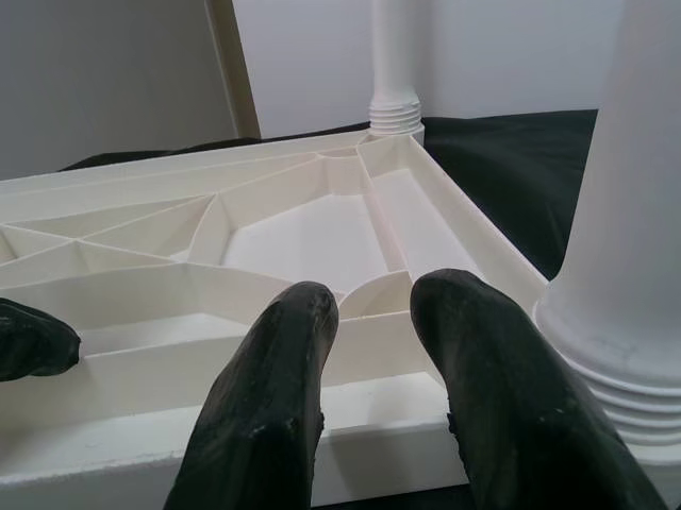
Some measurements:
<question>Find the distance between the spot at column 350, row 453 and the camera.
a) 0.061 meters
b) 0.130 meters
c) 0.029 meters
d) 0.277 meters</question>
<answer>b</answer>
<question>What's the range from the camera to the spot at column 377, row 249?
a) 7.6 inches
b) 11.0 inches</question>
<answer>b</answer>
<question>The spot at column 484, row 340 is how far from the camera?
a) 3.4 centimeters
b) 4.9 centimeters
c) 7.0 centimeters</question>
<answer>c</answer>
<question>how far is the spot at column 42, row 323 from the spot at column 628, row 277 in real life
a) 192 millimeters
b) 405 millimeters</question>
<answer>a</answer>
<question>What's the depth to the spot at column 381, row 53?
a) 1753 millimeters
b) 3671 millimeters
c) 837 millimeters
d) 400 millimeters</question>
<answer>d</answer>
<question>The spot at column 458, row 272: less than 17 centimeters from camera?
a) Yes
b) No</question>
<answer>a</answer>
